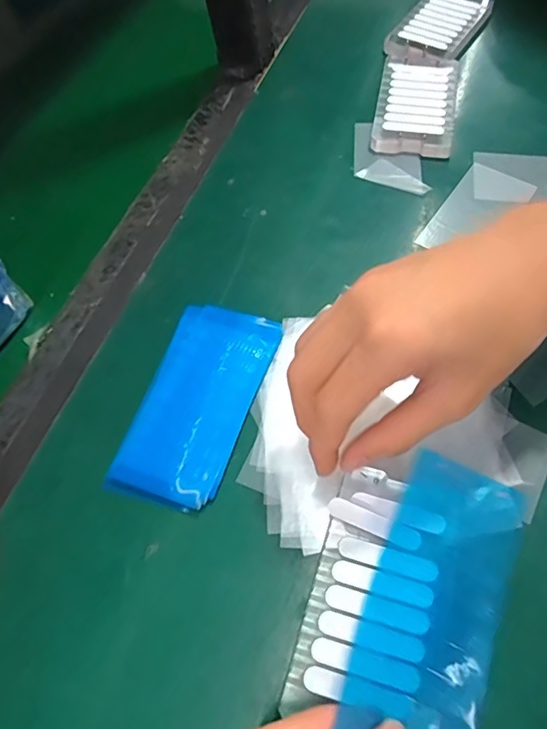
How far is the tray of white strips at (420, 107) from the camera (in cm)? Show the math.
Edge pixels: (423, 58), (415, 154)
Real size ≈ 8.7 cm
Size in the image = √((423 − 415)² + (154 − 58)²) = 96 px
Focal length ≈ 510 px
Distance from the camera = focal length × real size ÷ size in the image = 510 × 8.7 ÷ 96 = 46.2 cm
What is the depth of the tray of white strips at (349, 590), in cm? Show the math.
Edge pixels: (376, 468), (314, 704)
Real size ≈ 12.2 cm
Size in the image = √((376 − 314)² + (704 − 468)²) = 244 px
Distance from the camera = focal length × real size ÷ size in the image = 510 × 12.2 ÷ 244 = 25.5 cm
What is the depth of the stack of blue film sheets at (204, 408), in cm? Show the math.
Edge pixels: (235, 311), (156, 500)
Real size ≈ 12.6 cm
Size in the image = √((235 − 156)² + (500 − 311)²) = 205 px
Distance from the camera = focal length × real size ÷ size in the image = 510 × 12.6 ÷ 205 = 31.3 cm
